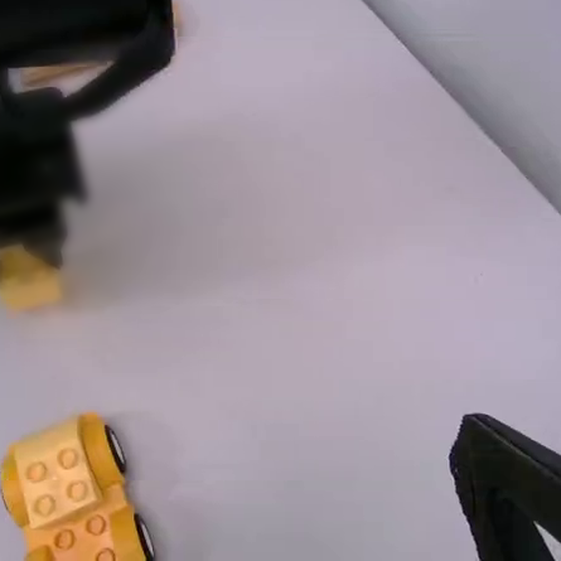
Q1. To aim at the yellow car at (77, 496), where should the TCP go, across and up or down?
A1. 69 mm left / 128 mm down

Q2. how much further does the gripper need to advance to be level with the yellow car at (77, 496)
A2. Roughly 91 mm

